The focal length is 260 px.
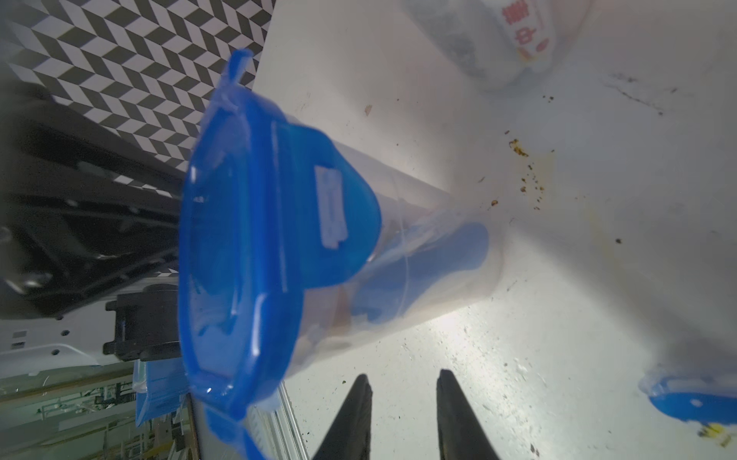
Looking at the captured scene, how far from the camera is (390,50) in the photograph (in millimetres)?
232

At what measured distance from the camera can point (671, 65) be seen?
117 mm

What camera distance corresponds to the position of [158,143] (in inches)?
18.65

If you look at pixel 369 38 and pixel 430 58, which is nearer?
pixel 430 58

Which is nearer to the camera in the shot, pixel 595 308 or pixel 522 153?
pixel 595 308

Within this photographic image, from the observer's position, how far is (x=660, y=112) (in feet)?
0.388

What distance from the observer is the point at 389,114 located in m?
0.229

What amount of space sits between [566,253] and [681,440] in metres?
0.084

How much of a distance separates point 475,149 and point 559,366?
0.427ft

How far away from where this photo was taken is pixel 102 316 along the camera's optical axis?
0.988 feet

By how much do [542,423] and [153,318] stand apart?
16.94 inches

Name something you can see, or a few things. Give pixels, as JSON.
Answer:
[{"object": "blue toothbrush", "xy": [447, 250]}]

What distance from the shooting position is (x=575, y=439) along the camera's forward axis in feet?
0.430

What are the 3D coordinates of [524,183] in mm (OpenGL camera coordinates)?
(82, 32, -154)

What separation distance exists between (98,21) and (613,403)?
2.148 feet

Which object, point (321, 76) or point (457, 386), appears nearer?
point (457, 386)

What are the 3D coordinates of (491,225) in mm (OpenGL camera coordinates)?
(67, 9, -165)

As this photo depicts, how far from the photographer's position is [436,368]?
18.4cm
